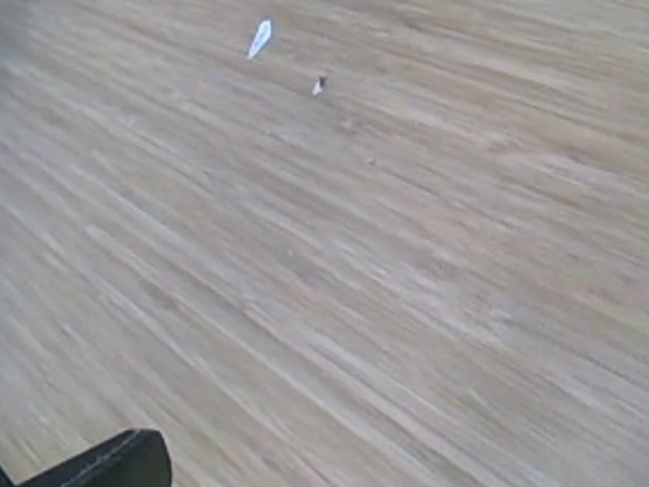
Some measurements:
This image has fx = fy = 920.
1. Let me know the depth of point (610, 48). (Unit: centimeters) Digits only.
25.6
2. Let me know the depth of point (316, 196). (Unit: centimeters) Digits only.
32.7
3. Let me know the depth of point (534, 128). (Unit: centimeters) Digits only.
26.7
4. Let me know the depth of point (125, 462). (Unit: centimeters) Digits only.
13.5
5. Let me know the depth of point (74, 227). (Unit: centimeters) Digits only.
44.3
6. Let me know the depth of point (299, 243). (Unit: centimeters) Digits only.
32.7
